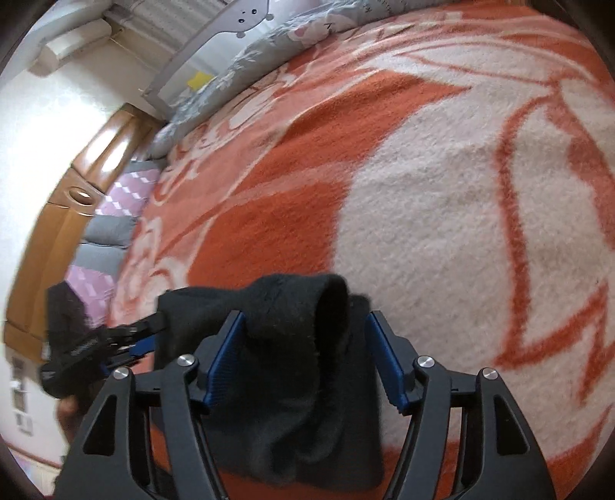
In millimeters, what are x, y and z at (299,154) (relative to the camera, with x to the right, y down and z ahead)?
(-8, -139, 310)

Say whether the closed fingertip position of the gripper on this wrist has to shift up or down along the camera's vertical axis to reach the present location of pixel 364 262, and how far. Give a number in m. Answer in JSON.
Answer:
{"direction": "up", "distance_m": 0.031}

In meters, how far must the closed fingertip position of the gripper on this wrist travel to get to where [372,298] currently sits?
0.057

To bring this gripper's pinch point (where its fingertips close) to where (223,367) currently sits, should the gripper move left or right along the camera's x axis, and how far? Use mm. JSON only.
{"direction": "left", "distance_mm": 33}

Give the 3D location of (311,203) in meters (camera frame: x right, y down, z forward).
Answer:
(0.007, -0.054, 0.247)

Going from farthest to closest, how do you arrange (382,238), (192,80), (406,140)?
(192,80) > (406,140) > (382,238)

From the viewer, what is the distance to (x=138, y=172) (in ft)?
3.447

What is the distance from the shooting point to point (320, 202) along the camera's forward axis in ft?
0.785

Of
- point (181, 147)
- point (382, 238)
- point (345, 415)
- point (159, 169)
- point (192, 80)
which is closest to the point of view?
point (345, 415)

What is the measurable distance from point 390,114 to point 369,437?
31.4cm

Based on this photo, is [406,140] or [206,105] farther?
[206,105]

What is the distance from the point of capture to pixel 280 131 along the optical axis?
37.2cm

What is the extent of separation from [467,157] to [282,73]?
2.435 feet

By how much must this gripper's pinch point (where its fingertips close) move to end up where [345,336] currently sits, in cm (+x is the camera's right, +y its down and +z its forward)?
(2.4, 1.3, 0.8)

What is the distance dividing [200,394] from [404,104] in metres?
0.327

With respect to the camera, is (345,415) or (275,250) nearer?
(345,415)

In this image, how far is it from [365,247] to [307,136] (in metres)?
0.221

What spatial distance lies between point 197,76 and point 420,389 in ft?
6.412

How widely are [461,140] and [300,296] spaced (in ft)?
0.651

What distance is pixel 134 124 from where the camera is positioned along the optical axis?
1222 millimetres

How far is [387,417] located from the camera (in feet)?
0.382

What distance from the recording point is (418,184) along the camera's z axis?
0.580 feet

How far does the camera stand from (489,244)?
0.123 meters

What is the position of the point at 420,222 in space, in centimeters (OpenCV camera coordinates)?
(8.7, -2.5, 16.3)

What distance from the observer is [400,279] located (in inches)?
6.09

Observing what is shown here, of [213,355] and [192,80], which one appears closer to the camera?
[213,355]

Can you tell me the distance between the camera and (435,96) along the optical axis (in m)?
0.204
